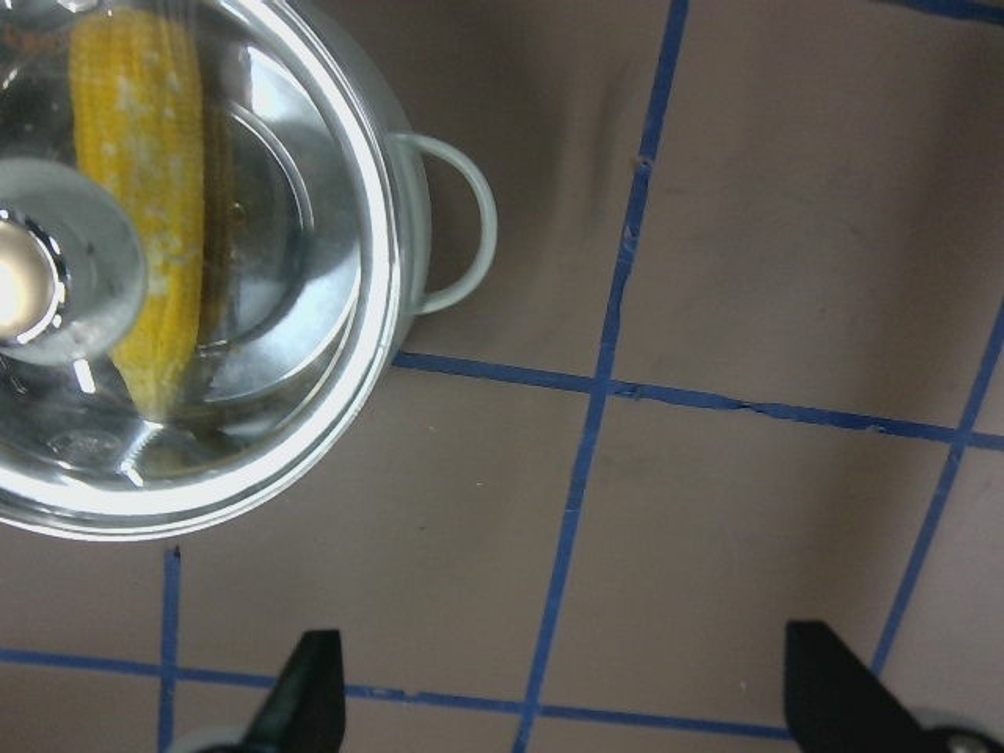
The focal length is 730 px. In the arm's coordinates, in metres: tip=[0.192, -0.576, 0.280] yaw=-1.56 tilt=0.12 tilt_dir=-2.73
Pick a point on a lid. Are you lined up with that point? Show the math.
Lid: at (210, 116)
Where the gripper would land: (502, 369)
Gap right in the picture ≈ -0.131 m
Gap up in the picture ≈ 0.136 m
Picture right, in the arm's axes = (cos(yaw), sin(yaw)) = (cos(-1.56), sin(-1.56)) = (0.011, -1.000)
Picture up, in the arm's axes = (-sin(yaw), cos(yaw)) = (1.000, 0.011)
Move = gap right × picture right + gap up × picture up = -0.131 × (0.011, -1.000) + 0.136 × (1.000, 0.011) = (0.135, 0.132) m
New position = tip + move = (0.192, -0.576) + (0.135, 0.132) = (0.327, -0.444) m
Distance to move = √(0.135² + 0.132²) = 0.189 m
Lined up (within 0.02 m)? 0.189 ≥ 0.02, so no
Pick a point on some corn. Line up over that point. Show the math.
Corn: at (134, 58)
Where the gripper would land: (502, 369)
Gap right in the picture ≈ -0.148 m
Gap up in the picture ≈ 0.156 m
Picture right, in the arm's axes = (cos(yaw), sin(yaw)) = (cos(-1.56), sin(-1.56)) = (0.011, -1.000)
Picture up, in the arm's axes = (-sin(yaw), cos(yaw)) = (1.000, 0.011)
Move = gap right × picture right + gap up × picture up = -0.148 × (0.011, -1.000) + 0.156 × (1.000, 0.011) = (0.154, 0.150) m
New position = tip + move = (0.192, -0.576) + (0.154, 0.150) = (0.346, -0.426) m
Distance to move = √(0.154² + 0.150²) = 0.215 m
Lined up before the move (within 0.02 m)? 0.215 ≥ 0.02, so no
